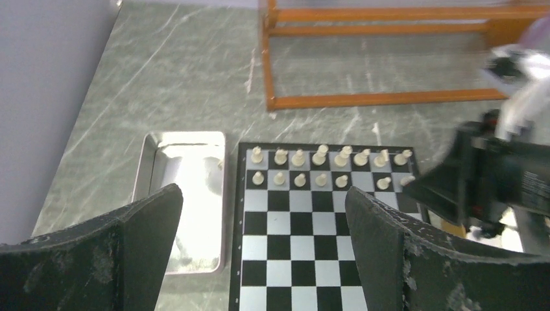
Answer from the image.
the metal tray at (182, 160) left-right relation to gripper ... left
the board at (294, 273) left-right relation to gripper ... right
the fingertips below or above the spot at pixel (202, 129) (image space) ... below
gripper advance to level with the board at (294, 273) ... 3 cm
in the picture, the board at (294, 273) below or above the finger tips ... below
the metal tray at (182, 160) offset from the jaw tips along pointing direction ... 19 cm
